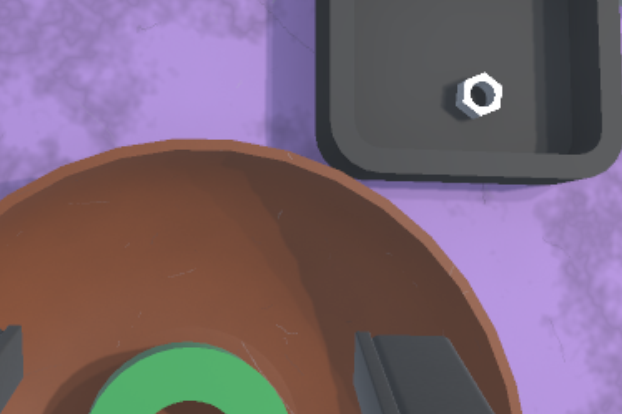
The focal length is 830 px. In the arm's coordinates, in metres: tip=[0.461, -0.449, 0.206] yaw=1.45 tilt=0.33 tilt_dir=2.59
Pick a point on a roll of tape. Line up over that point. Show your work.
Roll of tape: at (188, 381)
Going straight down, the gripper lands at: (159, 315)
Offset right in the picture ≈ 0.008 m
Offset up in the picture ≈ -0.017 m
Picture right, in the arm's axes = (cos(yaw), sin(yaw)) = (cos(1.45), sin(1.45)) = (0.121, 0.993)
Picture up, in the arm's axes = (-sin(yaw), cos(yaw)) = (-0.993, 0.121)
Move = offset right × picture right + offset up × picture up = 0.008 × (0.121, 0.993) + (-0.017) × (-0.993, 0.121) = (0.018, 0.006) m
Goal = tip + move = (0.461, -0.449) + (0.018, 0.006) = (0.479, -0.443) m
Length of the move = √(0.018² + 0.006²) = 0.019 m
Lined up already (within 0.02 m)? 0.019 < 0.02, so yes
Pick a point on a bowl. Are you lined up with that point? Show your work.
Bowl: at (197, 276)
Going straight down, the gripper lands at: (159, 315)
Offset right in the picture ≈ 0.012 m
Offset up in the picture ≈ 0.012 m
Picture right, in the arm's axes = (cos(yaw), sin(yaw)) = (cos(1.45), sin(1.45)) = (0.121, 0.993)
Picture up, in the arm's axes = (-sin(yaw), cos(yaw)) = (-0.993, 0.121)
Move = offset right × picture right + offset up × picture up = 0.012 × (0.121, 0.993) + 0.012 × (-0.993, 0.121) = (-0.010, 0.013) m
Goal = tip + move = (0.461, -0.449) + (-0.010, 0.013) = (0.451, -0.436) m
Length of the move = √((-0.010)² + 0.013²) = 0.016 m
Lined up (within 0.02 m)? 0.016 < 0.02, so yes
